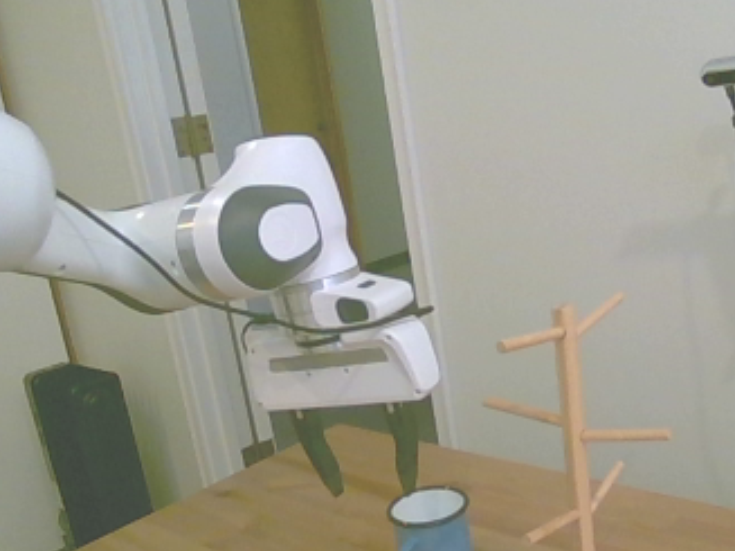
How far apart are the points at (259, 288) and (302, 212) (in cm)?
7.4
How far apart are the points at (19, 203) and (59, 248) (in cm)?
15.8
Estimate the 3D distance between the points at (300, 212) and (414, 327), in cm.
14.5
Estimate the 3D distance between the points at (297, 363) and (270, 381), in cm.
4.0
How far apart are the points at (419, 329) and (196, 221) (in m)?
0.214
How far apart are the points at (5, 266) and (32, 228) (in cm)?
3.5
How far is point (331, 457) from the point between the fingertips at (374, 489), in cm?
5.4
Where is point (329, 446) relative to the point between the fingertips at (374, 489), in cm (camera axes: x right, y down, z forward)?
-4.6, -4.1, 0.9
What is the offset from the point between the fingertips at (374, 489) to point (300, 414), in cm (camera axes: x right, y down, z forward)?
-7.3, -7.3, -0.1
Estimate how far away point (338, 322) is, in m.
0.787
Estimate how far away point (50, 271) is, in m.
0.676
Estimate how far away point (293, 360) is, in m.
0.851
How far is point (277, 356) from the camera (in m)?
0.858
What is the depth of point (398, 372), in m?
0.796
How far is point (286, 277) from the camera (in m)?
0.727
